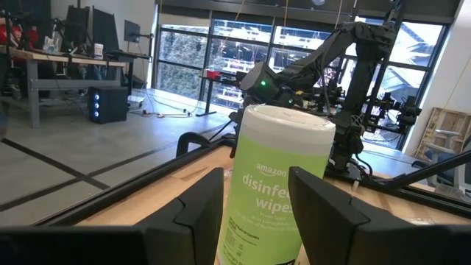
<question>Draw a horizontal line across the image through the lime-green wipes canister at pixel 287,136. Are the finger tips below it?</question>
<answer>Yes.</answer>
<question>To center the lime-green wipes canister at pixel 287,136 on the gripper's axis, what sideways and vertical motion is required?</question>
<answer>It's 3.9 cm right and 2.6 cm down.</answer>
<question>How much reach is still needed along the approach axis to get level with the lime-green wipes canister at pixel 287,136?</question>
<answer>That'd be 12.4 cm.</answer>
